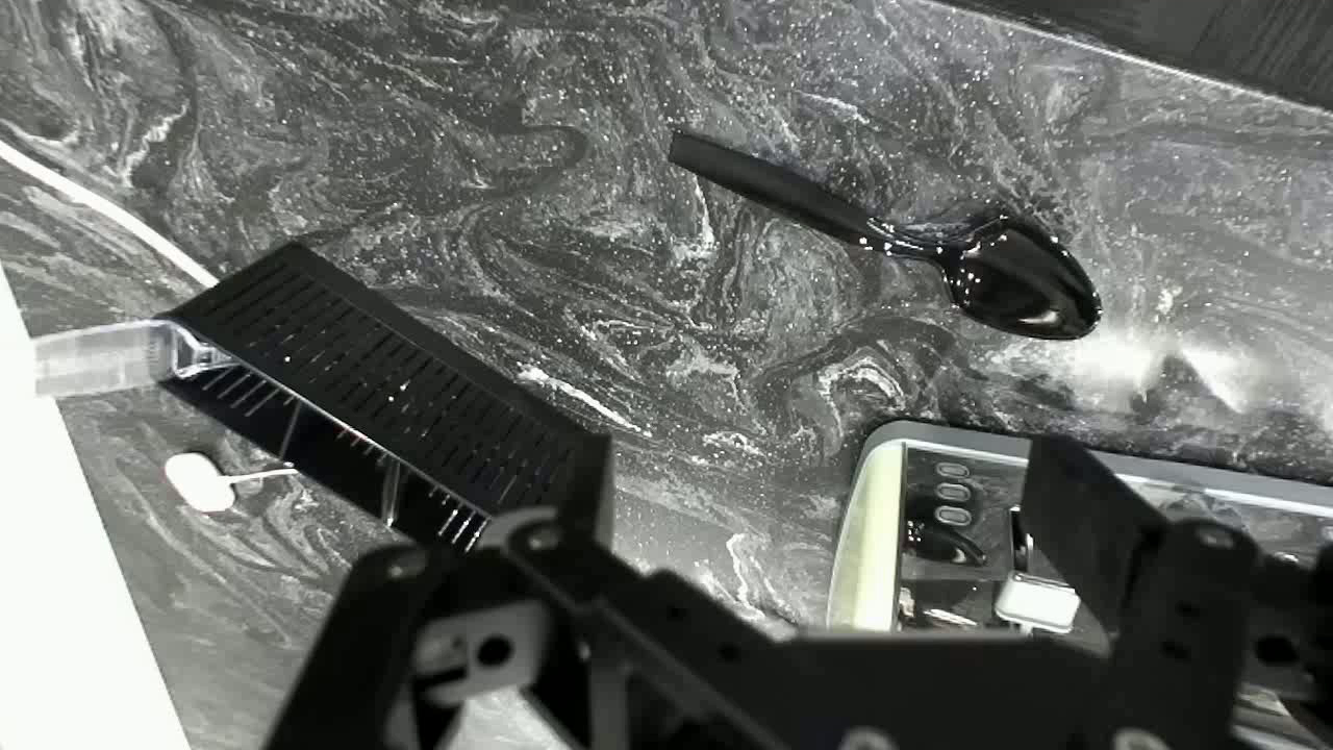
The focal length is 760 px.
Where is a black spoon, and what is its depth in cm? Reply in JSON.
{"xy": [1021, 284], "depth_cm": 37.6}
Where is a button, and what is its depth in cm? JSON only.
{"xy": [955, 517], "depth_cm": 39.5}
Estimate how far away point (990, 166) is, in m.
0.37
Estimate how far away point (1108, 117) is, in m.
0.35
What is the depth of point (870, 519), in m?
0.40
